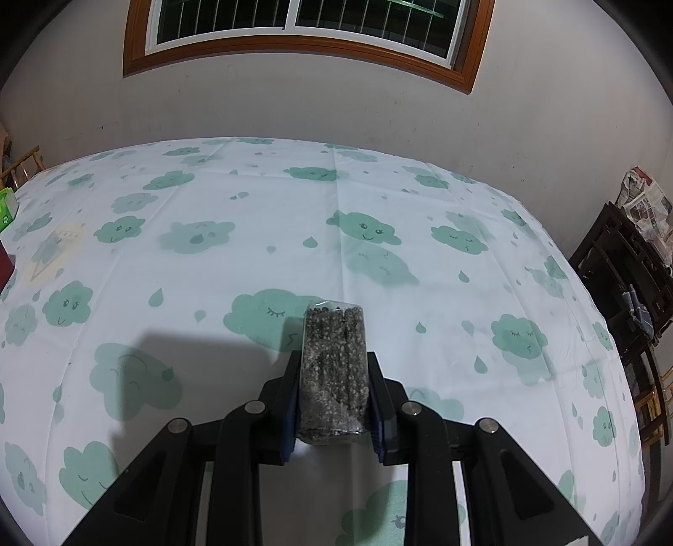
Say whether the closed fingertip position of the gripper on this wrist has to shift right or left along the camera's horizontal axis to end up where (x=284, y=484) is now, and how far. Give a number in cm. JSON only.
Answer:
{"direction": "left", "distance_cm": 2.2}

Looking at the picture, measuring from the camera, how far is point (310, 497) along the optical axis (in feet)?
0.287

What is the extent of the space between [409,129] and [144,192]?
102.1 cm

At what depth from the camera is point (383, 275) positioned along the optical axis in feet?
0.620

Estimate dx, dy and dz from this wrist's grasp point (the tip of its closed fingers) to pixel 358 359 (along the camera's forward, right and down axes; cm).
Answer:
(-3.1, 0.9, -1.0)

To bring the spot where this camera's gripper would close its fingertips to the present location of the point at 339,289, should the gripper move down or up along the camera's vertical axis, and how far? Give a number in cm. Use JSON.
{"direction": "up", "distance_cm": 3.7}

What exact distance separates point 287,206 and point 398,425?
21.1cm

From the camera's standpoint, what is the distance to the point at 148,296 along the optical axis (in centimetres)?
14.2

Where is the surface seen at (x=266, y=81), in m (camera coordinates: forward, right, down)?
(0.733, -0.250, -0.810)

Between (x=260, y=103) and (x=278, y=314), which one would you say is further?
(x=260, y=103)

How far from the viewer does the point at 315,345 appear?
102 millimetres

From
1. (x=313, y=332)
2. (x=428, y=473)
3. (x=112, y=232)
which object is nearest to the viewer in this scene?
(x=428, y=473)

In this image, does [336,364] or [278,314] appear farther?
[278,314]

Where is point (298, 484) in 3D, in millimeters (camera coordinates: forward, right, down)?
(91, -15, 87)

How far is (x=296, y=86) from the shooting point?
0.759 m

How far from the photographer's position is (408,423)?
7.1 centimetres

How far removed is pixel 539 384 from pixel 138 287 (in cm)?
30.4

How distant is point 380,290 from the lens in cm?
17.9

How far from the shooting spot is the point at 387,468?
0.101m

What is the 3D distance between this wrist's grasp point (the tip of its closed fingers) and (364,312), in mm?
45

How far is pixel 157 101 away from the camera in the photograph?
704 mm

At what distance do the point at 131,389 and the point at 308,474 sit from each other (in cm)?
10.3

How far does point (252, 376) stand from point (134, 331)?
82 millimetres

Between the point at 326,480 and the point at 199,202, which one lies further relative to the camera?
the point at 199,202

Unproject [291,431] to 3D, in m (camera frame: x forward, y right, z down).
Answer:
(0.076, -0.013, 0.047)

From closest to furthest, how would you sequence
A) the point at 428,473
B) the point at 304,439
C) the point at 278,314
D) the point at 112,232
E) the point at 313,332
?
the point at 428,473 < the point at 304,439 < the point at 313,332 < the point at 278,314 < the point at 112,232

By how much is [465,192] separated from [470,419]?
35.2 cm
